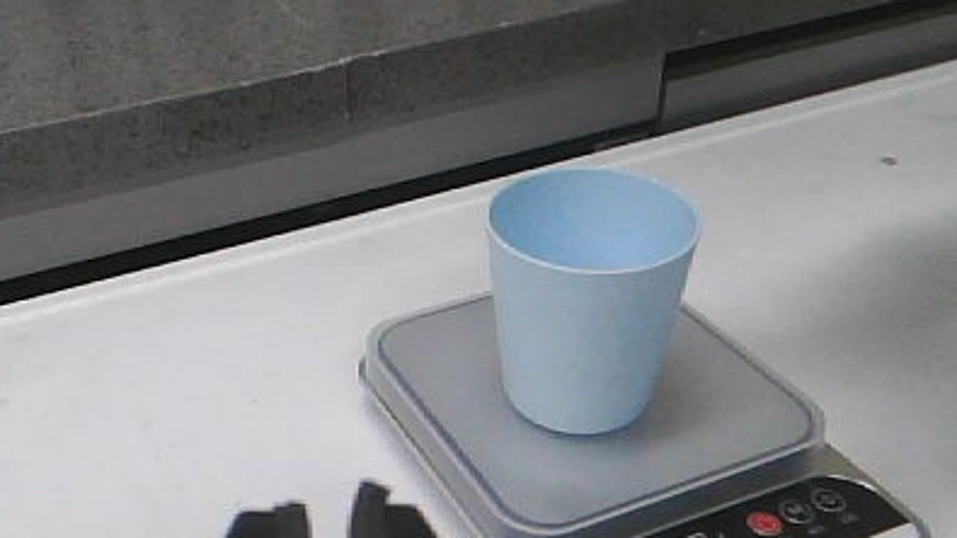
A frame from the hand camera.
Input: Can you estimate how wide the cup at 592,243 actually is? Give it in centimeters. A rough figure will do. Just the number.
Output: 6
